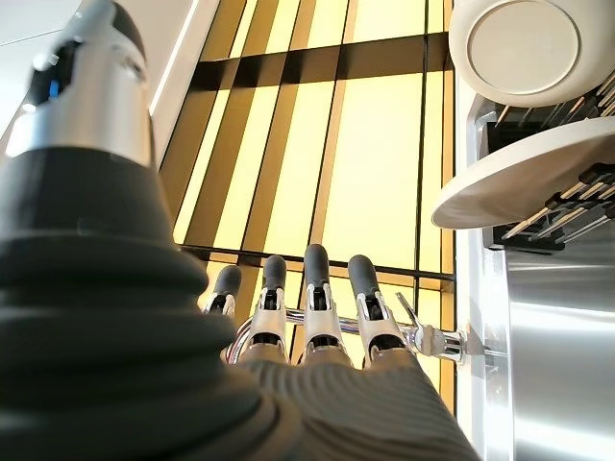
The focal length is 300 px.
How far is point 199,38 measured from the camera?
97.6cm

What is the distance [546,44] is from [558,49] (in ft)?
0.045

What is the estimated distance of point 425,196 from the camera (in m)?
0.624

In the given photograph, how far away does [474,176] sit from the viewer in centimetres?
25.7

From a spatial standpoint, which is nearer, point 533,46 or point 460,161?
point 533,46

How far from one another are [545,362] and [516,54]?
36.3 cm

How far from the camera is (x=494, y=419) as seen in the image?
0.385 m

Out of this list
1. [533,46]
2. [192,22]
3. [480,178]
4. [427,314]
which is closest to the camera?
[480,178]

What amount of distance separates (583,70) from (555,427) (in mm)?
387

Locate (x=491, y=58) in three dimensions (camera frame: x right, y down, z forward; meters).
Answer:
(0.256, -0.195, 0.384)

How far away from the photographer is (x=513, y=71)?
38.3cm

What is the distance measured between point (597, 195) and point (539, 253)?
13.1cm

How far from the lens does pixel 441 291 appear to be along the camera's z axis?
53.7 cm

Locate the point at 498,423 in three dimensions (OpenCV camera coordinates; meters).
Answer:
(0.258, 0.253, 0.376)

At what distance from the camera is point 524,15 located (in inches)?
13.29

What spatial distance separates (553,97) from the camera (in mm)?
377

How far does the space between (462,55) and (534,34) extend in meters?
0.072

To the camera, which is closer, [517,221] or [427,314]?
[517,221]

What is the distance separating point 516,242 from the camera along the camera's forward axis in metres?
0.418

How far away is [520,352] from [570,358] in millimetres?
46

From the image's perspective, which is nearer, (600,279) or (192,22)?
(600,279)

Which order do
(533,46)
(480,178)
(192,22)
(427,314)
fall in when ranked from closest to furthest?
1. (480,178)
2. (533,46)
3. (427,314)
4. (192,22)

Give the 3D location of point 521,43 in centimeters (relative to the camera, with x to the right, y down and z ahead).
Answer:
(27.6, -20.1, 36.1)
